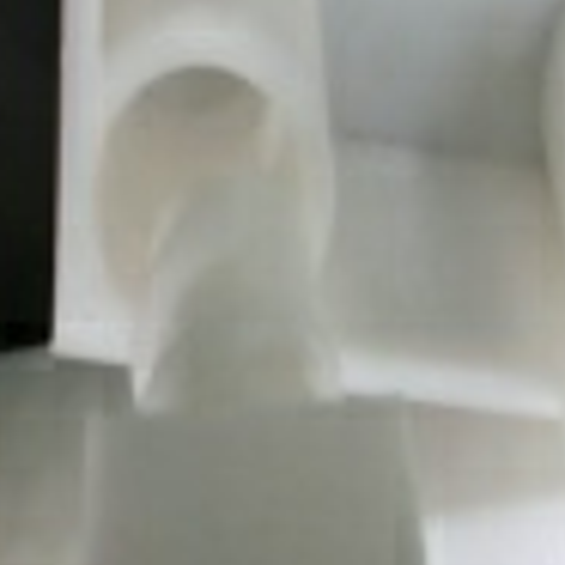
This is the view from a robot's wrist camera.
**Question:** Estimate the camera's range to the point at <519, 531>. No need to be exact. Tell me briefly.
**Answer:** Roughly 15 centimeters from the viewpoint.

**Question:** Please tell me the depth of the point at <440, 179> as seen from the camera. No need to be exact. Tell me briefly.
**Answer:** 15 centimeters or so.

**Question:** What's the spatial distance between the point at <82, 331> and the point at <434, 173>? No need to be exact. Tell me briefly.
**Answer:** Roughly 6 centimeters.

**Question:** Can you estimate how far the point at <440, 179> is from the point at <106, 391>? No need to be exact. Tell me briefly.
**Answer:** My estimate is 6 centimeters.

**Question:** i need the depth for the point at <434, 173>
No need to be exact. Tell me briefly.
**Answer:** It's about 15 centimeters away.

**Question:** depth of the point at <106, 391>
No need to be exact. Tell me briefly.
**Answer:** Somewhere near 16 centimeters.

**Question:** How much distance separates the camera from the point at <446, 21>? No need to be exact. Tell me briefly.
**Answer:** Roughly 14 centimeters.

